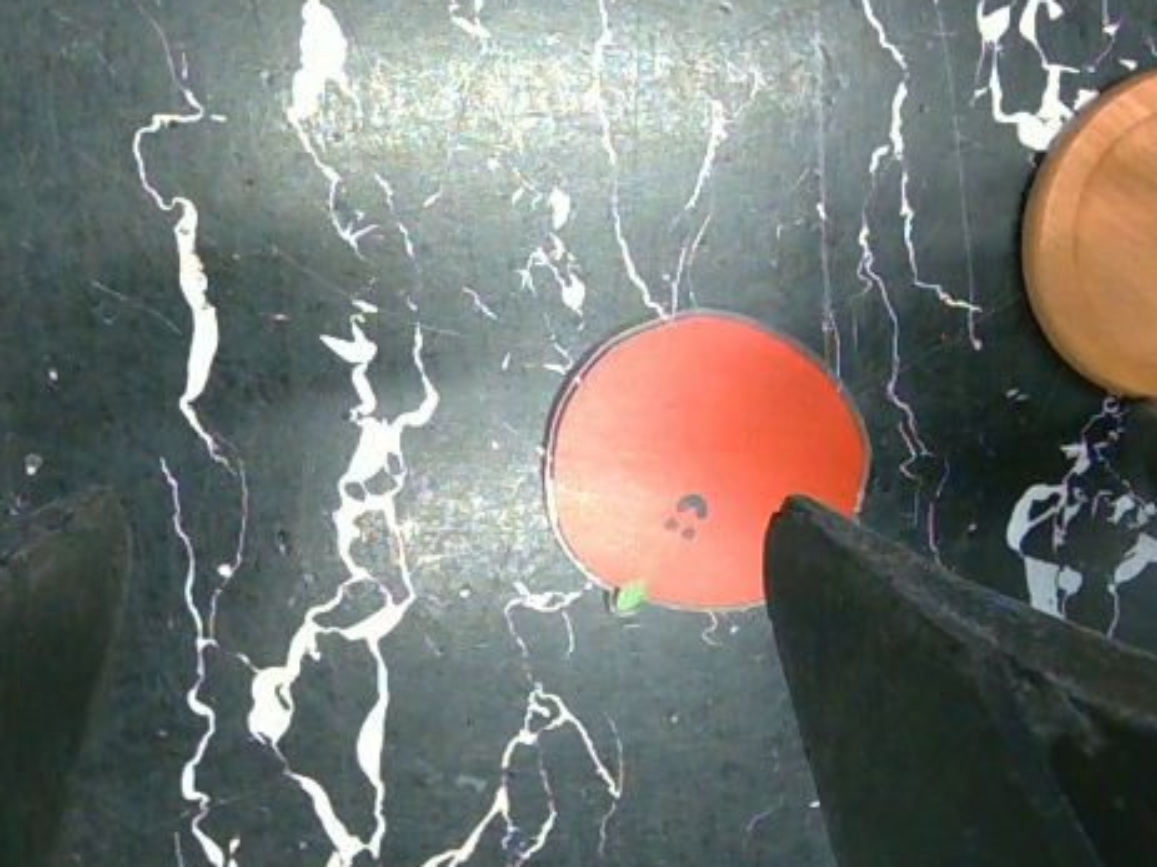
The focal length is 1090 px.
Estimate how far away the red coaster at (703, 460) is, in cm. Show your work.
True size ≈ 8.2 cm
Opposite edges: (581, 565), (807, 350)
Size in the image = √((807 - 581)² + (565 - 350)²) = 312 px
Distance = focal length × true size / size in the image = 1090 × 8.2 / 312 = 28.6 cm
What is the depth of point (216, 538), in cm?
27.1
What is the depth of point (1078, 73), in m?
0.284
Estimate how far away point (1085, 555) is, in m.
0.307
